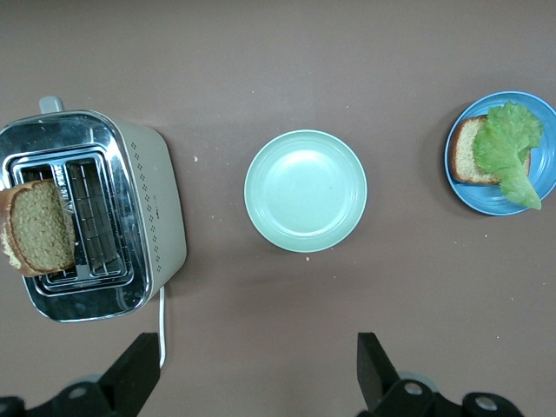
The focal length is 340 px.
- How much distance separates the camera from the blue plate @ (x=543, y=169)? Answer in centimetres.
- About 55.0cm.
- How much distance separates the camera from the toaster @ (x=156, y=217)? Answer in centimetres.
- About 44.2cm.
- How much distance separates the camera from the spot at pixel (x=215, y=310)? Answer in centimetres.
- About 59.6cm.
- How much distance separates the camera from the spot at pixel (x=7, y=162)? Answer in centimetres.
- About 37.7cm.
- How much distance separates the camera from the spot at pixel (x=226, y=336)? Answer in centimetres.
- About 60.2cm.
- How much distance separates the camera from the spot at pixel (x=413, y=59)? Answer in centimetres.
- About 53.9cm.
